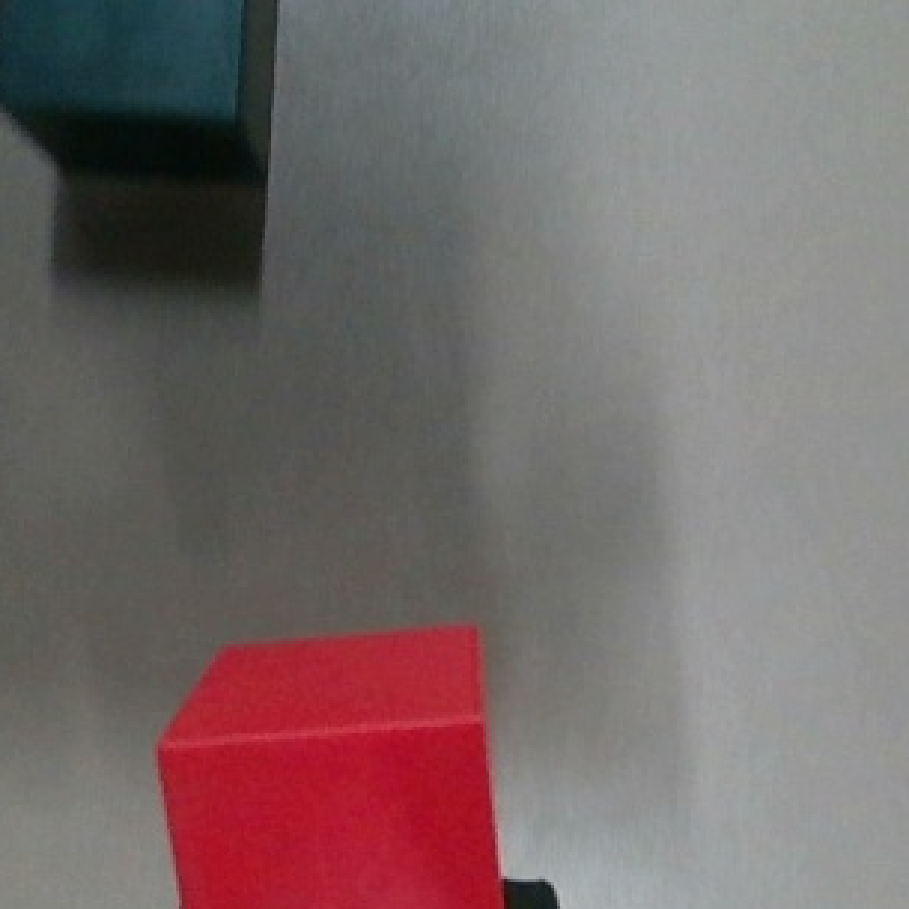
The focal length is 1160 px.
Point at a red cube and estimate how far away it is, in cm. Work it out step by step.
Pixel: (323, 758)
Edges: (173, 847), (493, 817)
Apparent size = √((493 − 173)² + (847 − 817)²) = 321 px
True size ≈ 3.3 cm
Distance from the camera = focal length × true size ÷ apparent size = 1160 × 3.3 ÷ 321 = 11.9 cm
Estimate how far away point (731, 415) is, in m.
0.193
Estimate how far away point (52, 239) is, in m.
0.187
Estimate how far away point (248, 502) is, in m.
0.189
